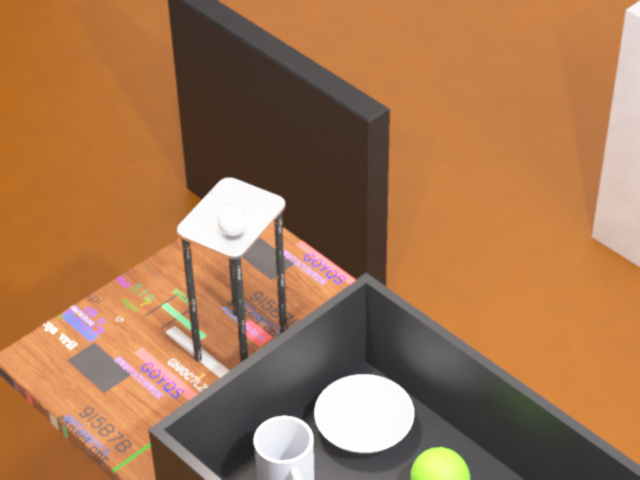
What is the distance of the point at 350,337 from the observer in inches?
86.36

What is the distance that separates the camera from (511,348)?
3.202m

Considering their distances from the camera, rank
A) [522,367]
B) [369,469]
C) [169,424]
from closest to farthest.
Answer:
[169,424]
[369,469]
[522,367]

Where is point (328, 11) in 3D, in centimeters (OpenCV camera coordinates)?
(2.3, -61.0, 407.4)

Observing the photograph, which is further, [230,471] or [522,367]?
[522,367]

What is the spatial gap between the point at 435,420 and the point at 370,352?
0.142 m

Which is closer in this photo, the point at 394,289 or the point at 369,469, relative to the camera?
the point at 369,469

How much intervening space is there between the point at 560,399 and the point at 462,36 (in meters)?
1.236

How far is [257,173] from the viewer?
328.6 centimetres

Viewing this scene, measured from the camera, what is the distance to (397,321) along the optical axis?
7.013 feet

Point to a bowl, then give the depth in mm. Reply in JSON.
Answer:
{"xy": [364, 413], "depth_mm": 2186}

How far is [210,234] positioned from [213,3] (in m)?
1.178

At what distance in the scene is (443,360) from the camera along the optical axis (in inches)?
82.69

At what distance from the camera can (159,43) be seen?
13.069ft

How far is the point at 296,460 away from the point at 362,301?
10.67 inches

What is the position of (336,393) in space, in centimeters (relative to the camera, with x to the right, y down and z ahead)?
(2.4, 22.0, 218.6)

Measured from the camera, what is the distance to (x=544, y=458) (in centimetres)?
203.8

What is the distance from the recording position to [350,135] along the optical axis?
2.941 meters
